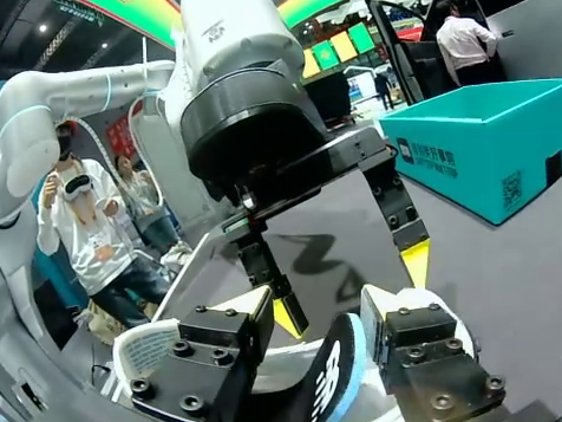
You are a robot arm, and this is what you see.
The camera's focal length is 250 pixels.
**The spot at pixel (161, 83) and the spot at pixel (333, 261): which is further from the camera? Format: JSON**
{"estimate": "spot at pixel (161, 83)"}

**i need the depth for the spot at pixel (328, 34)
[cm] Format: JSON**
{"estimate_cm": 573}

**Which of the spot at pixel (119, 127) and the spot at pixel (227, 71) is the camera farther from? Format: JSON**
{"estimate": "spot at pixel (119, 127)"}

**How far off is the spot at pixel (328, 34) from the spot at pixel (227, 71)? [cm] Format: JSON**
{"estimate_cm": 751}

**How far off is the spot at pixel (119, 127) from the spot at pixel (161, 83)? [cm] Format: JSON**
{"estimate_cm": 626}

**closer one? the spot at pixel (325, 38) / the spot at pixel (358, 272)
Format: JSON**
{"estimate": "spot at pixel (358, 272)"}

